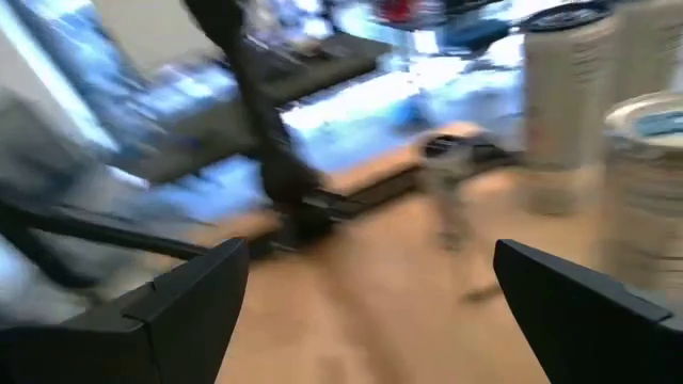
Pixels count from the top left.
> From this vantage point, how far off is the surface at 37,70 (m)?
2.639 m
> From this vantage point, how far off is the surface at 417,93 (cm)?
272.1 cm
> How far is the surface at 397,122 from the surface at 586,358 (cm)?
282.8 cm
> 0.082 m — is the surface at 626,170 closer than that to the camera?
No
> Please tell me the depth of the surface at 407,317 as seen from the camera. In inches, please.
16.9 in
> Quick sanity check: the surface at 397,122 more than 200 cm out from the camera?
Yes
